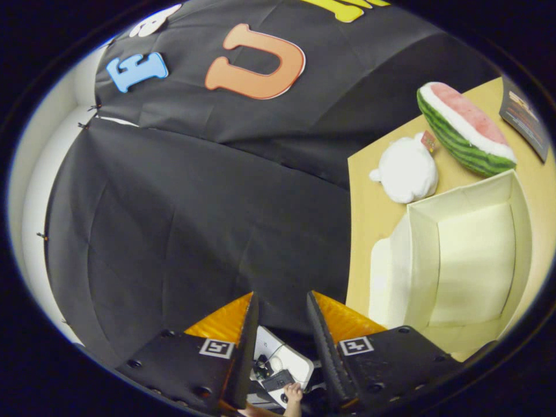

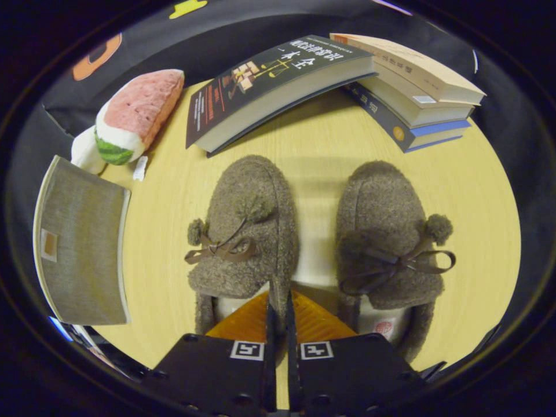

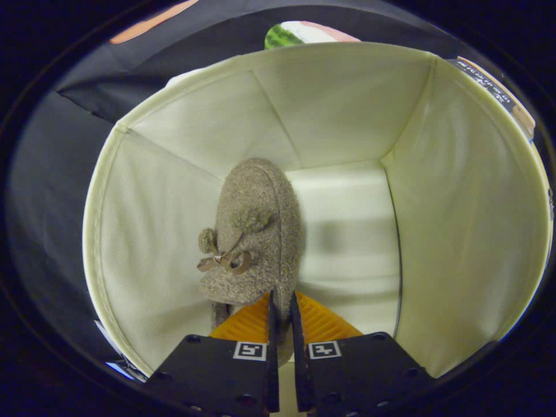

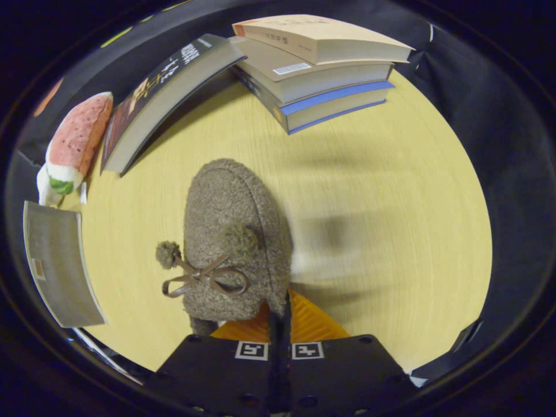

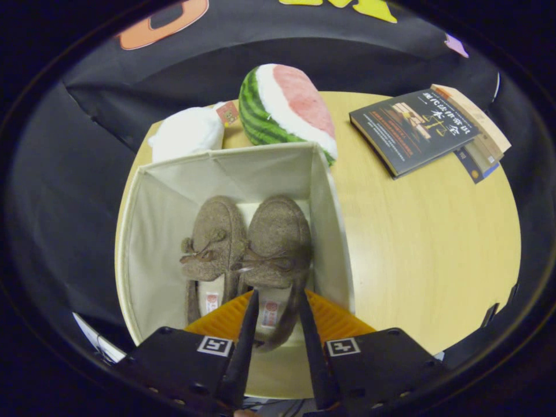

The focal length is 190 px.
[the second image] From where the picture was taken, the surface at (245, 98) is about 6.9 in away.
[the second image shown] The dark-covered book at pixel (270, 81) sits 6.4 in from the camera.
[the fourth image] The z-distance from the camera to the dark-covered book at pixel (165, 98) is 5.7 in.
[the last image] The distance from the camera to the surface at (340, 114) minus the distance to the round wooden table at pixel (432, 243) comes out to 5.0 in.
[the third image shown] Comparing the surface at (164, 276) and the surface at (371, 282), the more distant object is the surface at (371, 282).
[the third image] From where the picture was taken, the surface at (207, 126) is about 4.5 in away.
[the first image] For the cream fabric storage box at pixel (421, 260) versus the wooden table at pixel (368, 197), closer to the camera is the cream fabric storage box.
